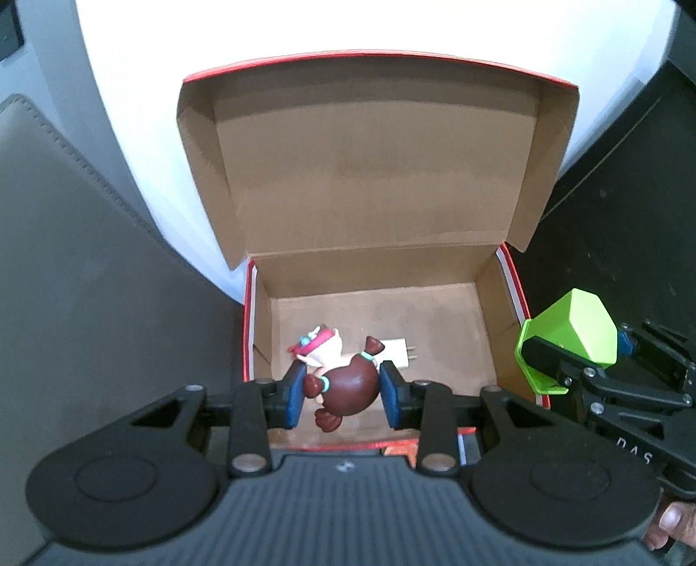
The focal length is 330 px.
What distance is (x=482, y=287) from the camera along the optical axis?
1.426 feet

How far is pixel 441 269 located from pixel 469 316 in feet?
0.264

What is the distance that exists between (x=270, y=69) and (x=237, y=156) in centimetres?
8.5

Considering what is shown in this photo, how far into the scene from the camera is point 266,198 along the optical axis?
0.297 m

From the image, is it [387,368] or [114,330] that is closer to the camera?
[387,368]

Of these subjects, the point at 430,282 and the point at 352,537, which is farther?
the point at 430,282

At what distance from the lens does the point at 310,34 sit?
216 mm

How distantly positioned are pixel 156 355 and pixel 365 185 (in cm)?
26.7

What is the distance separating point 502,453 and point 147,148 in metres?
0.353

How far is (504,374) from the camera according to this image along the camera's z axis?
1.248 ft

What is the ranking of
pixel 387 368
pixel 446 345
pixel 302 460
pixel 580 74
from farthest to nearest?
1. pixel 446 345
2. pixel 580 74
3. pixel 387 368
4. pixel 302 460

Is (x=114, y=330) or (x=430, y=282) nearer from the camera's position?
(x=114, y=330)

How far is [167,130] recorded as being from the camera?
0.798ft

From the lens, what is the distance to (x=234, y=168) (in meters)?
0.264

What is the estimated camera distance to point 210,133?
0.748ft

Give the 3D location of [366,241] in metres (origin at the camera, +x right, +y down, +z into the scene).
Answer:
(0.017, -0.058, 0.375)

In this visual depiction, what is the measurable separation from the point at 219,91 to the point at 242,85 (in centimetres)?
2.0

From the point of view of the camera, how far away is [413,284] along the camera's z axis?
0.457m

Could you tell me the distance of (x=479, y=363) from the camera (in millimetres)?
412

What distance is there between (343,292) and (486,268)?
0.205 meters

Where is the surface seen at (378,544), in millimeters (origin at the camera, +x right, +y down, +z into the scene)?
(4, 41, 40)

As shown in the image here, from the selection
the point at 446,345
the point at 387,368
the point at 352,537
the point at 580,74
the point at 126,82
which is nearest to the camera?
the point at 352,537

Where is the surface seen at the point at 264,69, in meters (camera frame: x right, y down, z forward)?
(-0.069, -0.175, 0.204)
